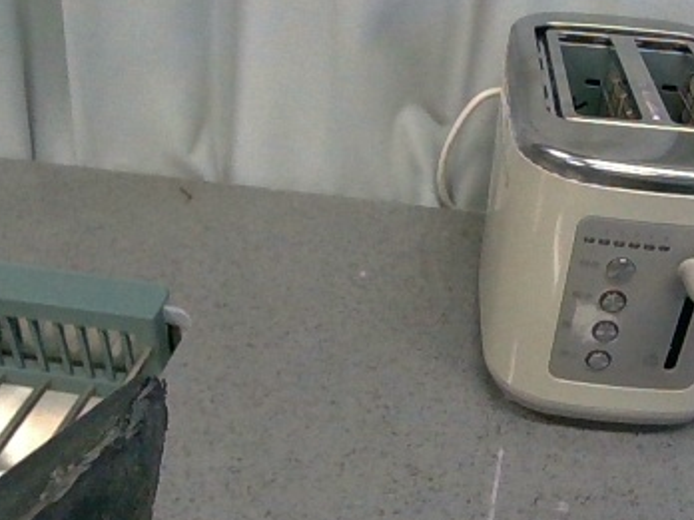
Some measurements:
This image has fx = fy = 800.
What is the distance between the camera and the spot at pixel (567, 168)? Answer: 382 millimetres.
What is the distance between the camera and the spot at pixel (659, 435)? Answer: 464 millimetres.
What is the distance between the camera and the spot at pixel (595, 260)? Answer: 395 millimetres.
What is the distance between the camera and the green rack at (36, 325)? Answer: 559 millimetres.
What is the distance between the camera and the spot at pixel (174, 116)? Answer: 682 millimetres.
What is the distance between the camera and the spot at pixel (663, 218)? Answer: 378 millimetres.
